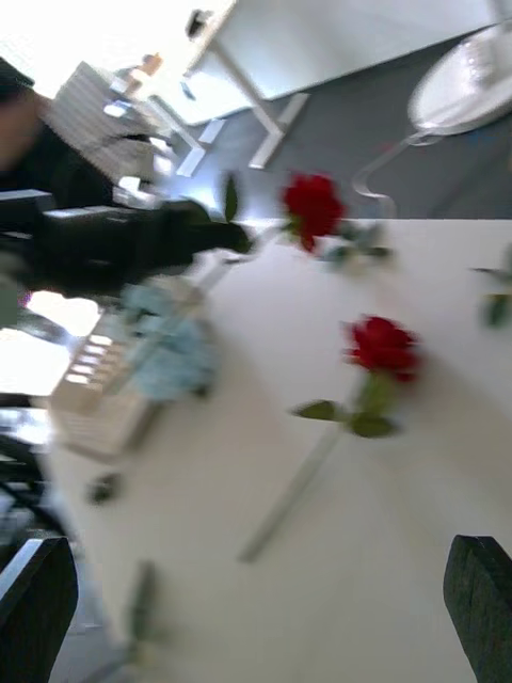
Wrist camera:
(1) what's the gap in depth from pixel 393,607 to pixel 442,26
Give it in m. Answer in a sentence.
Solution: Depth-wise, pixel 442,26 exceeds pixel 393,607 by 1.55 m.
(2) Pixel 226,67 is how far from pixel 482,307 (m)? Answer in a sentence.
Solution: Measured point to point, pixel 482,307 and pixel 226,67 are 2.47 m apart.
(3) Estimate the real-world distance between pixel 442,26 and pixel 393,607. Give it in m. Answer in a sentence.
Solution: The distance from pixel 442,26 to pixel 393,607 is 2.44 m.
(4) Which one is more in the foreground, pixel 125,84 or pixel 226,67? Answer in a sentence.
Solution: Comparing pixel 125,84 and pixel 226,67, the smaller distance from the camera belongs to pixel 226,67.
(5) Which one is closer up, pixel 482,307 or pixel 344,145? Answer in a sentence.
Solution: Between pixel 482,307 and pixel 344,145, the one more in the foreground is pixel 482,307.
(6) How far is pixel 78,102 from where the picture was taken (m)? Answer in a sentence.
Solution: Pixel 78,102 lies at roughly 3.77 m from the camera.
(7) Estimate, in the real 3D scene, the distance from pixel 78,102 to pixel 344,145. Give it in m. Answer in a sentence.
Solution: Taking depth into account, pixel 78,102 and pixel 344,145 are 2.83 m apart.
